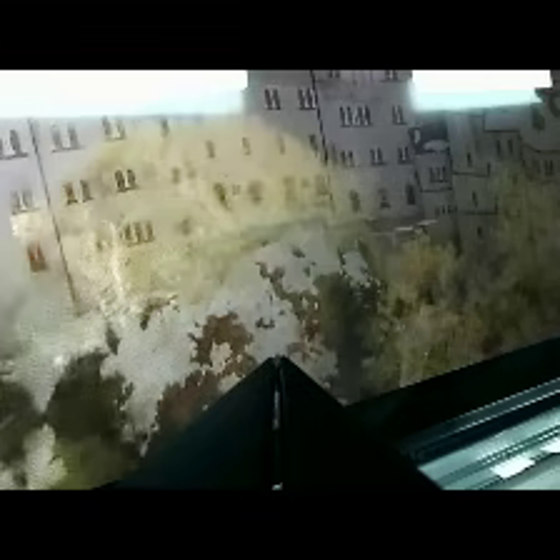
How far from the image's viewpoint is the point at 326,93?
1.340 feet

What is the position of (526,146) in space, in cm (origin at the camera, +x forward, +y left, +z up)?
(50.0, -22.1, 12.0)

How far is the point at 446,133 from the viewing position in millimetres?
458

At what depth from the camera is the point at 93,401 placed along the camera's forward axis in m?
0.326

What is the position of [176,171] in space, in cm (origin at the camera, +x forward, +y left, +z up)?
(35.5, 5.0, 7.0)

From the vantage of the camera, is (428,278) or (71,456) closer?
(71,456)

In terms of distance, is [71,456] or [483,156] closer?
[71,456]

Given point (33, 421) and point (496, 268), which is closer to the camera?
point (33, 421)

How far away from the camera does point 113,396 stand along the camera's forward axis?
33.1 cm

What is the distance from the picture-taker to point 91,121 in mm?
333

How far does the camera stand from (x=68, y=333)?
32.2 cm

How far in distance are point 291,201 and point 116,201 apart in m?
0.114

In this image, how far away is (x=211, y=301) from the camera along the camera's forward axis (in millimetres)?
361

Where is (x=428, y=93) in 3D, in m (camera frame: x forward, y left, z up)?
(0.452, -0.126, 0.148)

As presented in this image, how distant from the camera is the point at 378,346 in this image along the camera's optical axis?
41.9cm

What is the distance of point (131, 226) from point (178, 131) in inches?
2.57

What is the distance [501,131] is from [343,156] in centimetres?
16.1

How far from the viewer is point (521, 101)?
49.9 centimetres

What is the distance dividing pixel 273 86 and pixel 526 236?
25.2cm

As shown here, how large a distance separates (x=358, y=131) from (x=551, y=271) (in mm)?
220

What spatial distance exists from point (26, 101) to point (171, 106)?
0.081 metres
